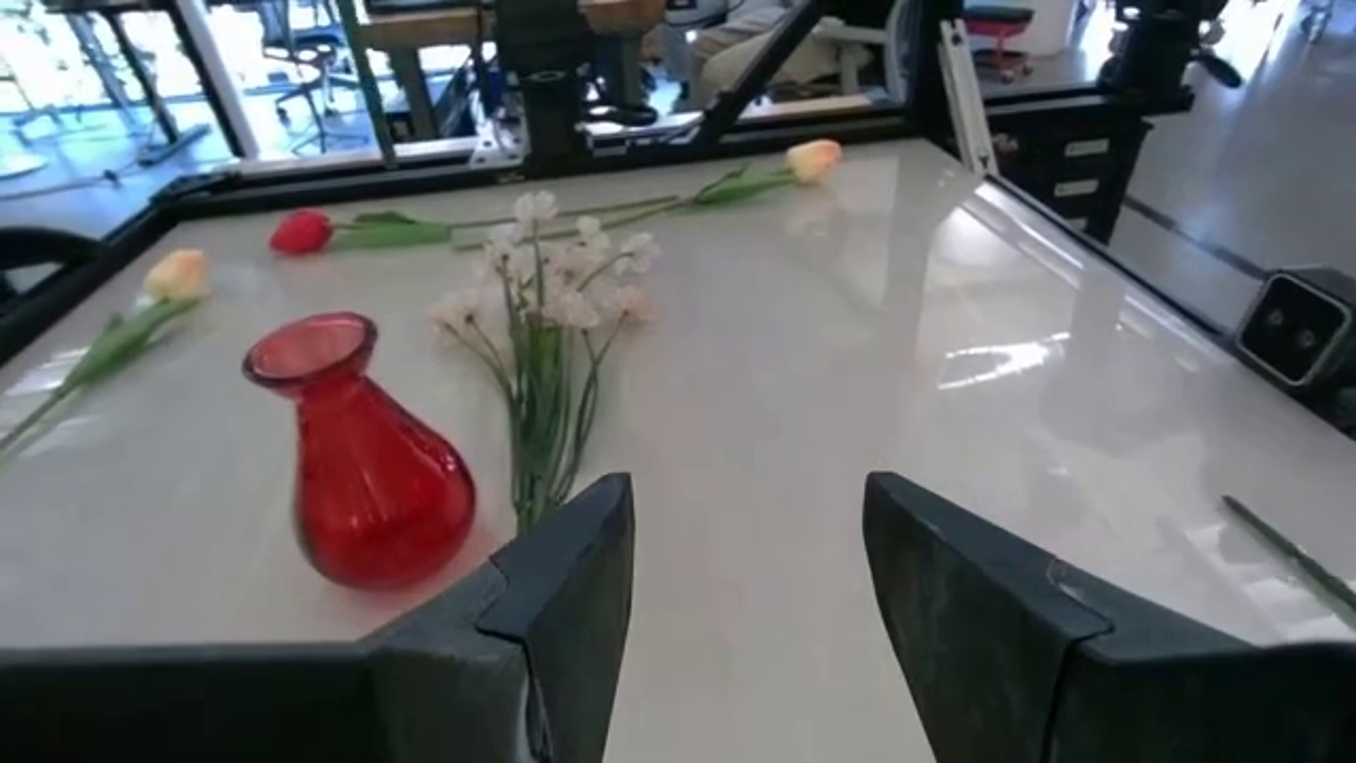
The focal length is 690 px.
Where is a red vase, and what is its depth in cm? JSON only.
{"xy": [384, 499], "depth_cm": 25.0}
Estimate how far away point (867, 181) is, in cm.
60.5
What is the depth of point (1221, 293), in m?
2.033
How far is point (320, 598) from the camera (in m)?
0.274
